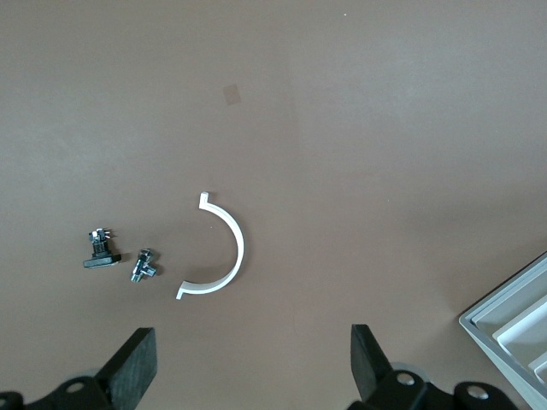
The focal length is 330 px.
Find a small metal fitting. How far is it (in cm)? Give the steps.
Pixel: (143, 268)
Opposite edges: (136, 263), (156, 271)
Apparent span = √((156 − 136)² + (271 − 263)²) = 22 px
True span ≈ 3.6 cm
Depth = focal length × true span ÷ apparent span = 330 × 3.6 ÷ 22 = 54.0 cm
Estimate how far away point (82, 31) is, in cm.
51.4
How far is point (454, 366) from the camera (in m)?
0.622
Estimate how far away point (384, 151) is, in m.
0.546
